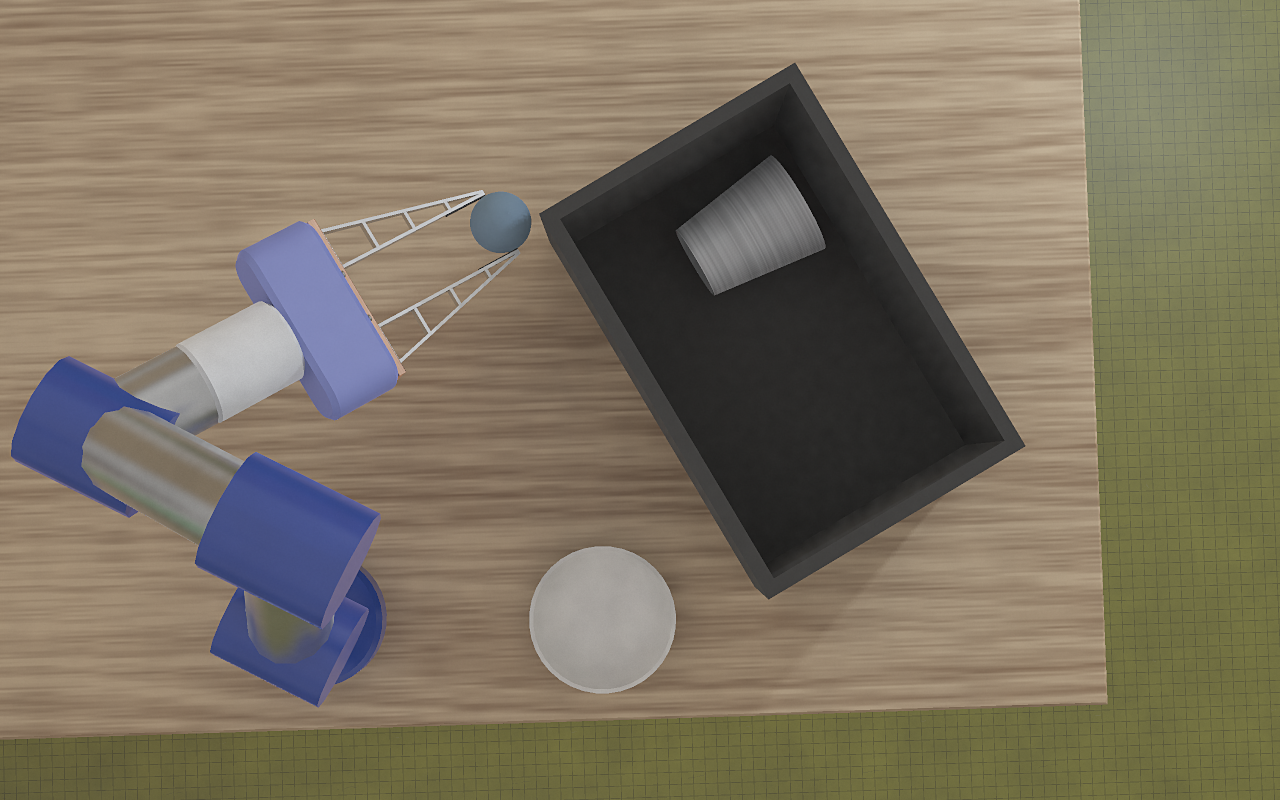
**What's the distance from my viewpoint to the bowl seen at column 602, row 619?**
Approx. 1.6 m

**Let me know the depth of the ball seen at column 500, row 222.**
Approx. 1.4 m

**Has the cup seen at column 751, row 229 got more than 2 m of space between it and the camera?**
No

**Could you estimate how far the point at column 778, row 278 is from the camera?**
Approx. 1.6 m

